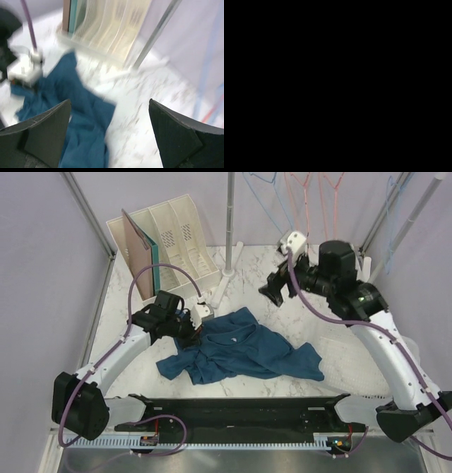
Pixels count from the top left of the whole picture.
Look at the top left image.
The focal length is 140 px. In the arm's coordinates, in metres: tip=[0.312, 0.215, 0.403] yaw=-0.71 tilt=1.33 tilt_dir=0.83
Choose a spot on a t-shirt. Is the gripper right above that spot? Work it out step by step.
T-shirt: pixel (77, 116)
Where the gripper would land: (97, 137)
Error right in the image ≈ -0.077 m
Error up in the image ≈ 0.076 m
Image right, in the arm's axes = (cos(yaw), sin(yaw)) = (cos(-0.71), sin(-0.71)) = (0.758, -0.652)
Image up, in the arm's axes = (-sin(yaw), cos(yaw)) = (0.652, 0.758)
Move = error right · image right + error up · image up = -0.077 · (0.758, -0.652) + 0.076 · (0.652, 0.758) = (-0.009, 0.108) m
New position = tip + move = (0.312, 0.215) + (-0.009, 0.108) = (0.303, 0.323) m
Distance to move = √((-0.009)² + 0.108²) = 0.108 m
Lined up (within 0.02 m)? 0.108 ≥ 0.02, so no
